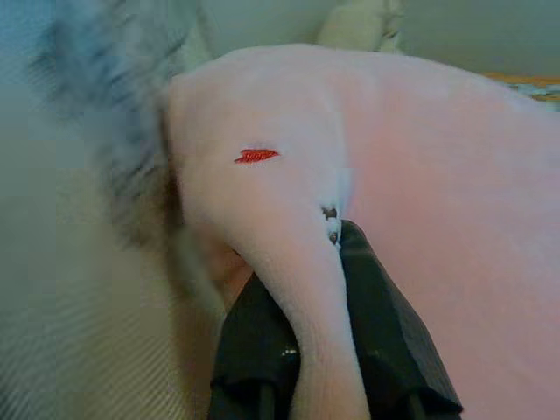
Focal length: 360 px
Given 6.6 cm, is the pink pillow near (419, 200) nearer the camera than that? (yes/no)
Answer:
no
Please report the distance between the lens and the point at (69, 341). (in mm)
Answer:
It's 97 mm away.
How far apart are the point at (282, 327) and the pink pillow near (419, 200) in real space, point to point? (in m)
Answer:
Just about 0.070 m.
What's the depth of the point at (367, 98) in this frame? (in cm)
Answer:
Roughly 12.9 cm from the viewpoint.
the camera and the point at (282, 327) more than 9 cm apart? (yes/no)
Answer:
no
